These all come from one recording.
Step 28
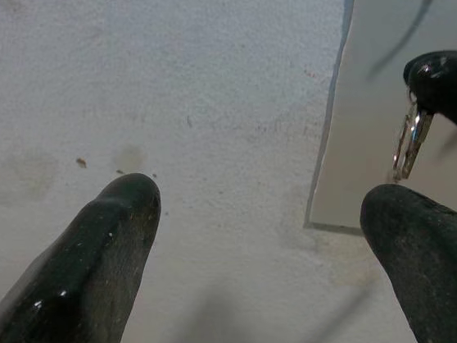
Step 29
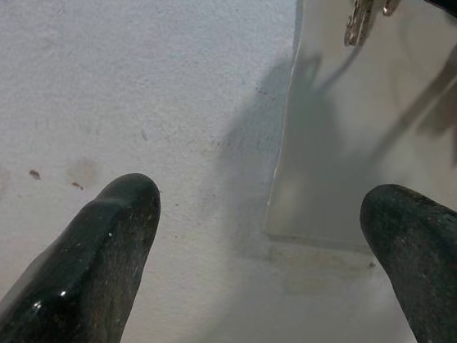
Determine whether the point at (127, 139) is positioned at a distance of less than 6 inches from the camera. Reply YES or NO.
NO
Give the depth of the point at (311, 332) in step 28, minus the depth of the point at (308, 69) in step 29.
3.0 inches
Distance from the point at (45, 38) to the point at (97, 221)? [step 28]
8.5 inches
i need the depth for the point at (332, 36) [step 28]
8.1 inches
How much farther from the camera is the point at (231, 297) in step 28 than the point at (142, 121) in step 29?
2.2 inches
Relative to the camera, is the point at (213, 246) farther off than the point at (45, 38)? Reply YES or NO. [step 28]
YES
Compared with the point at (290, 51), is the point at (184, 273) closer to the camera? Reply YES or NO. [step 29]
NO
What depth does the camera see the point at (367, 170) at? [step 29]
9.3 inches
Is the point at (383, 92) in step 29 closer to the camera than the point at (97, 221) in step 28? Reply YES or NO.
NO
